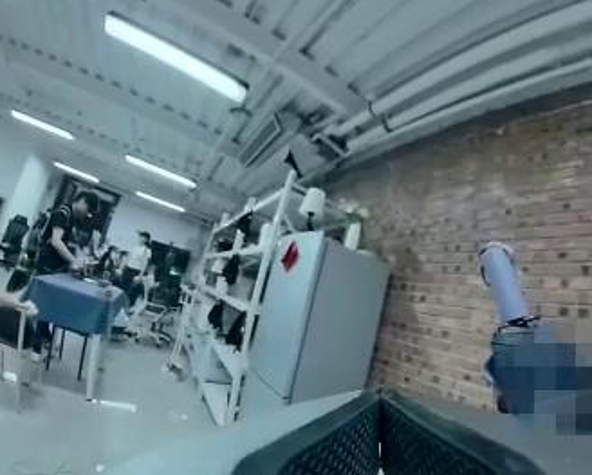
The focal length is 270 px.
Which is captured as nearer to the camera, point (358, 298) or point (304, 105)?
point (358, 298)

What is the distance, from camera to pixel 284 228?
188.5 centimetres

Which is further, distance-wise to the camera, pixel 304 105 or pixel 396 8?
pixel 304 105

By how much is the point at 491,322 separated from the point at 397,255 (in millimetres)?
760

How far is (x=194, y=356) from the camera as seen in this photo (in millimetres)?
2626

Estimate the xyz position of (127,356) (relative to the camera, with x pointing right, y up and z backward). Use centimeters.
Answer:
(-196.3, -128.3, -284.8)

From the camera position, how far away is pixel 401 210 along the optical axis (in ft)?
5.741

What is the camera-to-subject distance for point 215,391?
2.240 meters

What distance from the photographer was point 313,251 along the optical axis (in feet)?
4.507

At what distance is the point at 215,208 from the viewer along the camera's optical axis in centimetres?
596.4

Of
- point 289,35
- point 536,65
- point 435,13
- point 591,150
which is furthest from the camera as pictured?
point 289,35

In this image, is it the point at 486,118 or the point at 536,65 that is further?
the point at 486,118

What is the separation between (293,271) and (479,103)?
1.516 meters

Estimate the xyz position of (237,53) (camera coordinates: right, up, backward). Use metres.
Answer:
(-0.544, 1.511, -2.104)

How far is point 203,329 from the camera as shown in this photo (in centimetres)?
257.6

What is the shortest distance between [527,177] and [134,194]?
6.765m

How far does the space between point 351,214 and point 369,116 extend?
78.3 centimetres

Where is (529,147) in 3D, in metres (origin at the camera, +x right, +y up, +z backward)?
(1.157, 0.499, -1.036)

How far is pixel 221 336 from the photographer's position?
2.580 meters

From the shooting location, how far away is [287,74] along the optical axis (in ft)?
6.298

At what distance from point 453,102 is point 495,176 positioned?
547 mm

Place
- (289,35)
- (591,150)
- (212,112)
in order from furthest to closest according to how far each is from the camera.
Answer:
(212,112) → (289,35) → (591,150)

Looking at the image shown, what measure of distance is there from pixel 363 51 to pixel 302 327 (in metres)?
1.876
